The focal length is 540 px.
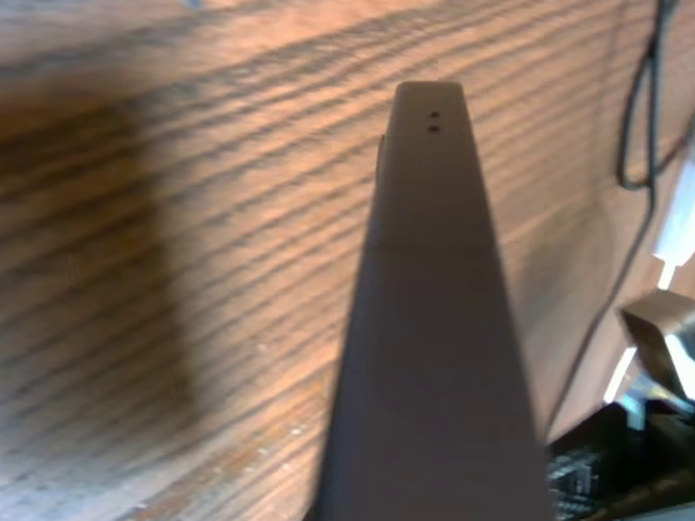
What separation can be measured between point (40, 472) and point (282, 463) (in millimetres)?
82

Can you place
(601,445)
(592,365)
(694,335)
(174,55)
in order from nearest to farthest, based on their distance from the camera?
(174,55) → (694,335) → (601,445) → (592,365)

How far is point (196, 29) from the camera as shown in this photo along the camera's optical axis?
4.24 inches

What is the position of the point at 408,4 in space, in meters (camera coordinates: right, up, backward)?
(0.017, 0.069, -0.145)

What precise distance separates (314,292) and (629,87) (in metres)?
0.23

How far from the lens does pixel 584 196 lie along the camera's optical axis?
0.30 meters

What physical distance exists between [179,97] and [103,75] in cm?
1.5

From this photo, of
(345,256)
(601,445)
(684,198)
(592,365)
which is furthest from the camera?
(592,365)

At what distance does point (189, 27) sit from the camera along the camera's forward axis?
10.7cm

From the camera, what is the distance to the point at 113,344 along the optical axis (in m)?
0.12

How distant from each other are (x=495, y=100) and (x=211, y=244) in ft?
0.39

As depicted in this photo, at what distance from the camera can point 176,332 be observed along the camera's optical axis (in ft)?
0.43

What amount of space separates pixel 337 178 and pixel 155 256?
0.178 ft

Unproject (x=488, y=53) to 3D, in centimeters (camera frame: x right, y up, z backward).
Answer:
(4.8, 6.9, -18.0)

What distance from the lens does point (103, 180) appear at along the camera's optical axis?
0.11 metres

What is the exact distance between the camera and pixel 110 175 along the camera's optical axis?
0.350ft

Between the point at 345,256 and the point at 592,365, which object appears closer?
the point at 345,256

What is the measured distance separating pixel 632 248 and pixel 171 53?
41.9cm

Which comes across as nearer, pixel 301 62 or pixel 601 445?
pixel 301 62

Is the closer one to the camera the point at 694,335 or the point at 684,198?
the point at 694,335

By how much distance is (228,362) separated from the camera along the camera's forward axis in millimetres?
148

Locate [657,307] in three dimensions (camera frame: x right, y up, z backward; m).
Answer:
(0.138, -0.021, -0.229)

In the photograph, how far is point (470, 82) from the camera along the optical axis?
178mm
